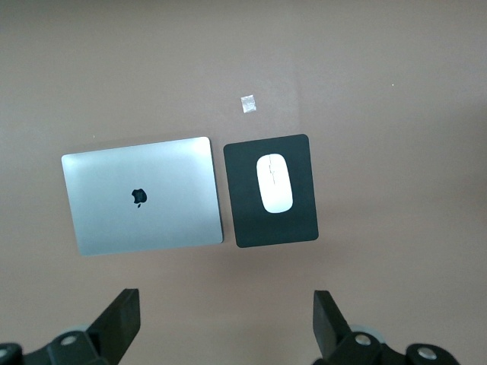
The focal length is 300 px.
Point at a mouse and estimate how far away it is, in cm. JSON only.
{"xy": [274, 183], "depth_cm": 57.3}
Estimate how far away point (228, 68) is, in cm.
55.4
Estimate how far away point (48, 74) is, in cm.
58.1
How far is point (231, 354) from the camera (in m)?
0.625
